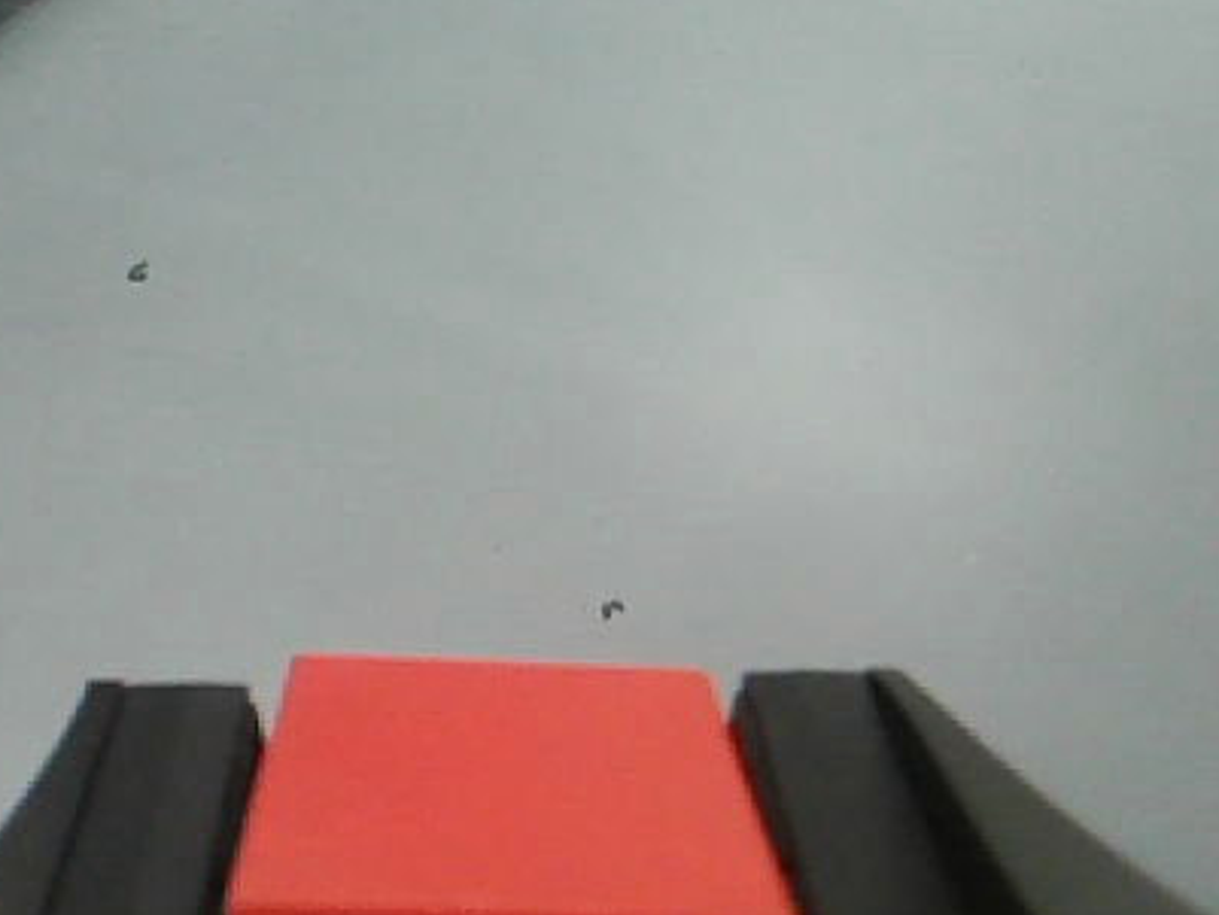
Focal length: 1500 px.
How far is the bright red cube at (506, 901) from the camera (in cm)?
9.3
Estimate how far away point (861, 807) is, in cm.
10.4
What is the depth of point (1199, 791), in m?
1.23
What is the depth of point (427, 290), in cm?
171.0
